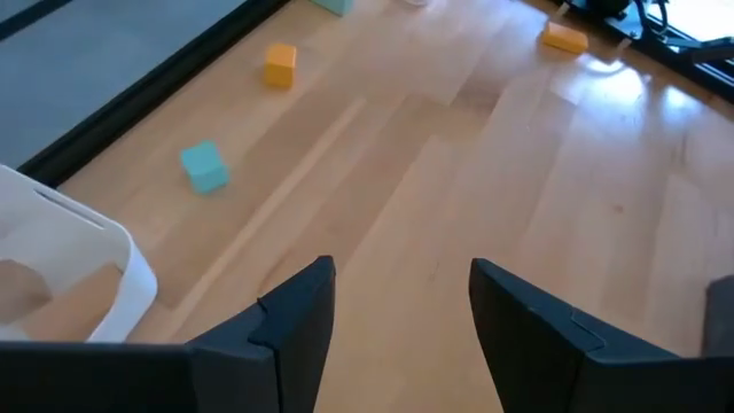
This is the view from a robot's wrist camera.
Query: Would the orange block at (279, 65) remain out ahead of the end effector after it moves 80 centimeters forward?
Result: no
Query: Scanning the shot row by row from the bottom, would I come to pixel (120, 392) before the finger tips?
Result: yes
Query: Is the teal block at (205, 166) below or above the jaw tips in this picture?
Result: above
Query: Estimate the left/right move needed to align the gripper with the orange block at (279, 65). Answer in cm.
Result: left 10.6 centimeters
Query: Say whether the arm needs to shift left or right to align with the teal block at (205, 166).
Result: left
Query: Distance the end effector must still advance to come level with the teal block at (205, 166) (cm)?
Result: 21.4 centimeters
